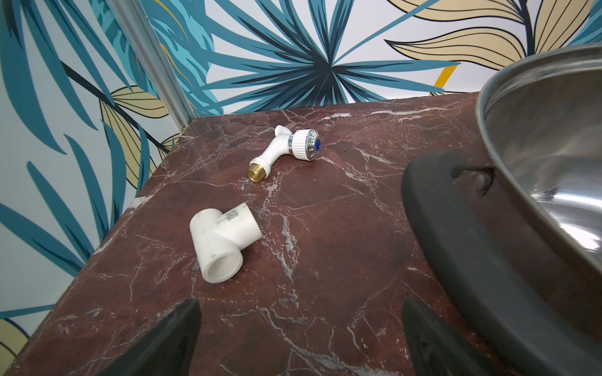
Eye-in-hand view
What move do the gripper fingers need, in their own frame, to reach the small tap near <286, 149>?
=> left 1.9 cm / up 0.1 cm / forward 21.6 cm
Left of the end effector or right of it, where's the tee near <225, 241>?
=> left
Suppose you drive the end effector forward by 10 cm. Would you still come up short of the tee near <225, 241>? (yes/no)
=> no
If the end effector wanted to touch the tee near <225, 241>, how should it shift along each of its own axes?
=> left 6.6 cm / down 3.6 cm / forward 8.3 cm
